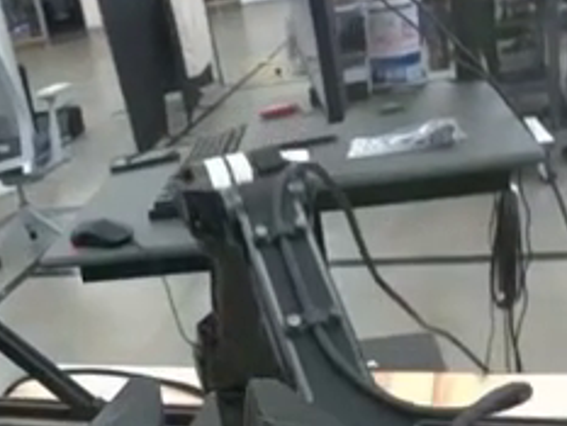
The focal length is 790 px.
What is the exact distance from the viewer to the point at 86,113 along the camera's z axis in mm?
4781

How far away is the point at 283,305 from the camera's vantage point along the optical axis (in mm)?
452

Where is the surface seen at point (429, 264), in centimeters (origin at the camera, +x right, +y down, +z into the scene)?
(53.3, 19.9, 315.8)

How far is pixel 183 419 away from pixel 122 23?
3634mm

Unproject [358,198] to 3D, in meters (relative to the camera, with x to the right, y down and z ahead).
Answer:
(0.105, -0.020, 1.229)

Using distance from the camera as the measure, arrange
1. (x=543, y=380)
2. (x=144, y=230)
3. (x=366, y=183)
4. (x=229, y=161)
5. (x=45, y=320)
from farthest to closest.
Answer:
1. (x=45, y=320)
2. (x=144, y=230)
3. (x=366, y=183)
4. (x=543, y=380)
5. (x=229, y=161)

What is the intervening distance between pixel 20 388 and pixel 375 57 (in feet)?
3.251

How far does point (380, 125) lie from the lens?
144.2cm

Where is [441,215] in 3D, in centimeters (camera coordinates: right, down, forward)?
(65.0, 1.7, 358.1)

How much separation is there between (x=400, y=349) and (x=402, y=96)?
62.8cm

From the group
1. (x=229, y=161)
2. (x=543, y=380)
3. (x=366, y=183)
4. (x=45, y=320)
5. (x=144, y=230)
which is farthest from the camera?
(x=45, y=320)

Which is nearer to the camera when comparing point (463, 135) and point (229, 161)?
point (229, 161)

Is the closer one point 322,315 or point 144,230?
point 322,315

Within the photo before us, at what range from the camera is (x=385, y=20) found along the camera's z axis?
5.322ft

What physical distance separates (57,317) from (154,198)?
6.101ft

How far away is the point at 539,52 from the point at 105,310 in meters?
2.495

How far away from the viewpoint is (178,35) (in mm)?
4498

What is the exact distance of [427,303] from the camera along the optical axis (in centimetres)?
287.8

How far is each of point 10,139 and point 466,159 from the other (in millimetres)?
2814

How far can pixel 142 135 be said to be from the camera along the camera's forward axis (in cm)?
429.7

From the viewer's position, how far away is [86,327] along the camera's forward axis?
3.044 meters

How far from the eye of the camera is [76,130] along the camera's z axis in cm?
449.9

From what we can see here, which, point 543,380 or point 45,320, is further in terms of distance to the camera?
point 45,320
